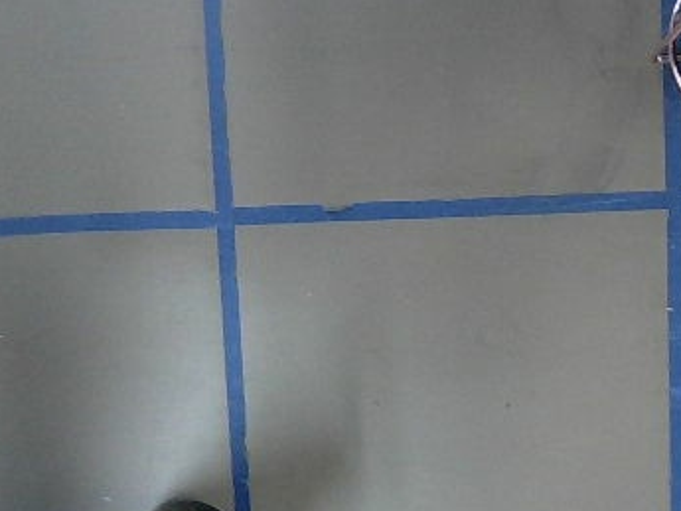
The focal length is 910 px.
Checking: how far is the surface at [186, 326] from my camera right now? -> about 525 mm
What's the z-distance of the surface at [453, 2] from the camera? -> about 480 mm
Is the surface at [565, 62] in excess of 1000 mm from the lens? (Y/N) -> N
For this image, determine the depth of the surface at [87, 64]. -> about 523 mm
Between the surface at [565, 62] and the surface at [453, 2], how far is it? -> about 67 mm
What is the depth value of the surface at [125, 16]? -> about 516 mm
